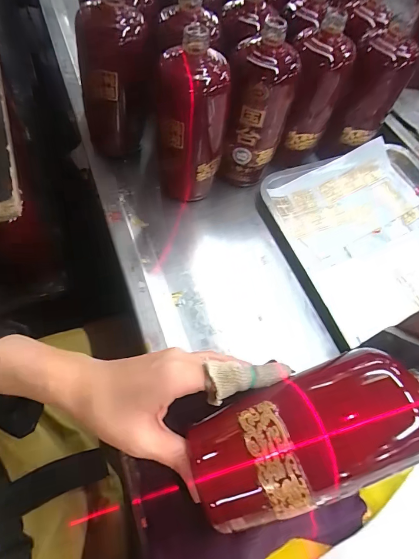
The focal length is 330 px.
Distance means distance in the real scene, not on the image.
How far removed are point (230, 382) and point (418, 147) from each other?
1.672ft

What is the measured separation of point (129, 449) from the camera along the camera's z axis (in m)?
0.24

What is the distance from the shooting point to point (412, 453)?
223 mm

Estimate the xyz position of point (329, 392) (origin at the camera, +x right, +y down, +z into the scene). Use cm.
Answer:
(8.7, 8.2, 24.2)

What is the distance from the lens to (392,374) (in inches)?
9.46

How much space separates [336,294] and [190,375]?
24.8cm

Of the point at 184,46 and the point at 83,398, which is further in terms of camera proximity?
the point at 184,46

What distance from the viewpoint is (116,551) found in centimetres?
41.6

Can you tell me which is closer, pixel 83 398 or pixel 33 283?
pixel 83 398

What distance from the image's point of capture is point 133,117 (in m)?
0.46

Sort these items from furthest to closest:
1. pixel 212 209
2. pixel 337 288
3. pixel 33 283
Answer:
1. pixel 33 283
2. pixel 212 209
3. pixel 337 288

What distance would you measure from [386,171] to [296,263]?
23.7cm

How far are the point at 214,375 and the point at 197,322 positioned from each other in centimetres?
13.9

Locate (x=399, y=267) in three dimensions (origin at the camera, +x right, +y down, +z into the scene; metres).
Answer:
(0.253, -0.016, 0.444)

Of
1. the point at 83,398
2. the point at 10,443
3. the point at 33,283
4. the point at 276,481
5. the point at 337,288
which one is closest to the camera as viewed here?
the point at 276,481

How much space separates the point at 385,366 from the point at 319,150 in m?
0.38

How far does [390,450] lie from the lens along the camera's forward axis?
0.737ft

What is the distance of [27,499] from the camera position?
1.026ft

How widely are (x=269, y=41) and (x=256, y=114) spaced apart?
7.1 cm

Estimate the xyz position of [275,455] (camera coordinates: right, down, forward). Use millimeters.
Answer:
(42, 111, 212)

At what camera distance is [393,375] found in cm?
24.0

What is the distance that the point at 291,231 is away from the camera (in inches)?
17.71
